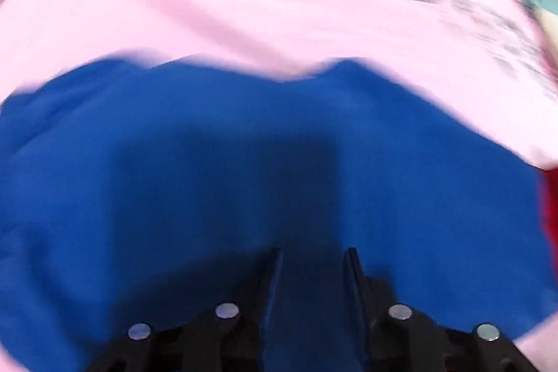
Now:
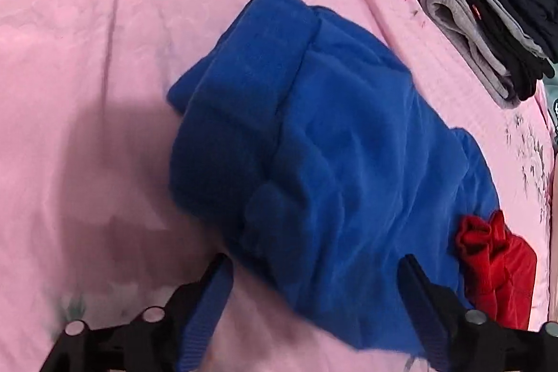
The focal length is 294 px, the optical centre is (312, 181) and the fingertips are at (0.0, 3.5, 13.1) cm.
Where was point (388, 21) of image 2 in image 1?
[202, 3]
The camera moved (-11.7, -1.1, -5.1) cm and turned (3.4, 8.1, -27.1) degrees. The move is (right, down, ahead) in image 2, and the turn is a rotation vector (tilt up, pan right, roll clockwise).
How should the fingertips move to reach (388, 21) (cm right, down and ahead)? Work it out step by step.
In image 1: (202, 3)
Lens distortion: too large to triangulate
Depth ≈ 25.1 cm
Right of the camera ≈ 7.5 cm
Down from the camera ≈ -15.7 cm
From the fingertips = (right, down, depth) - fingertips = (7.5, -15.7, 25.1) - (0.0, 3.5, 13.1) = (7.5, -19.2, 12.0) cm
Between the fingers? no
